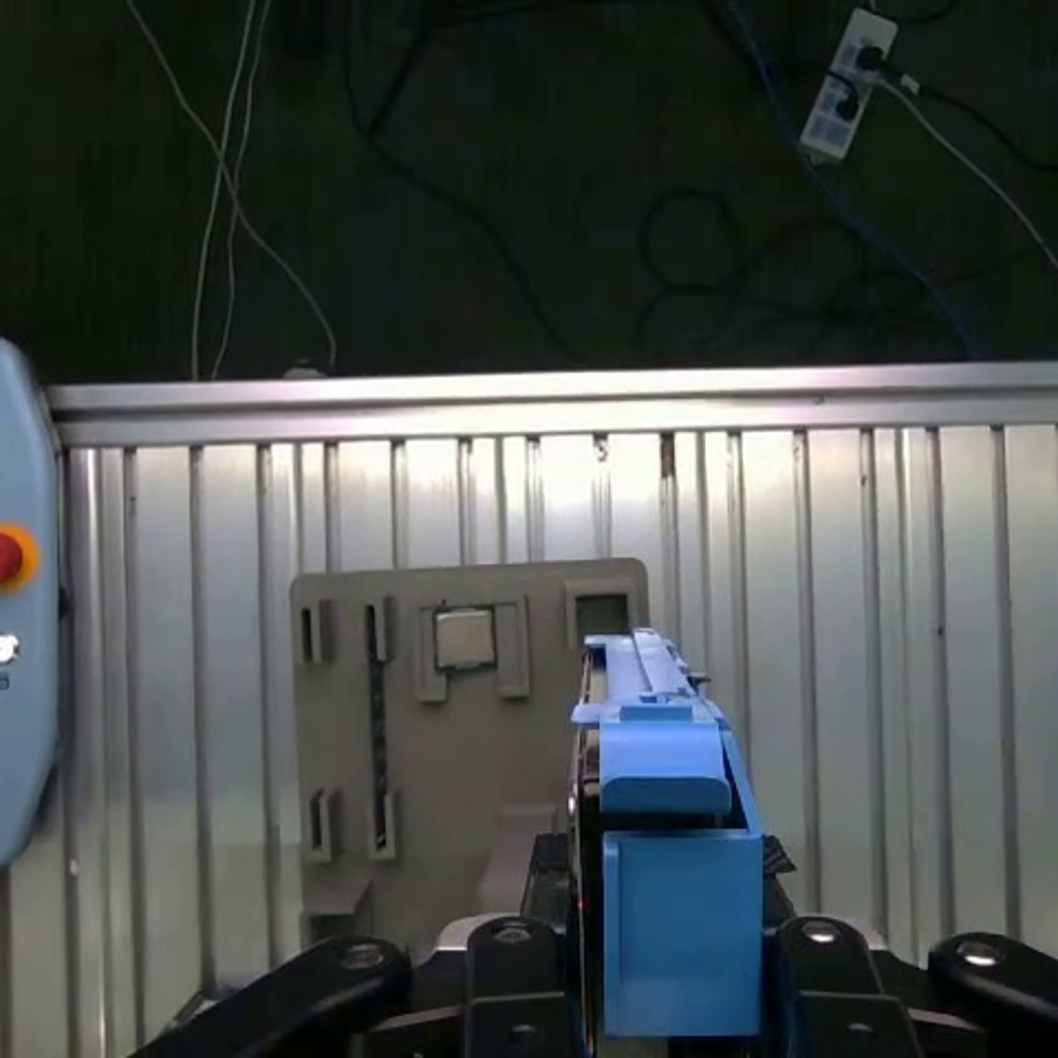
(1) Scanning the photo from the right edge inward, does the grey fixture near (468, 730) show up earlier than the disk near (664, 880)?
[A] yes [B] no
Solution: [B]
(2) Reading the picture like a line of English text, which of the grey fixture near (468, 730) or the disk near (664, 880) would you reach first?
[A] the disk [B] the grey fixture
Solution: [B]
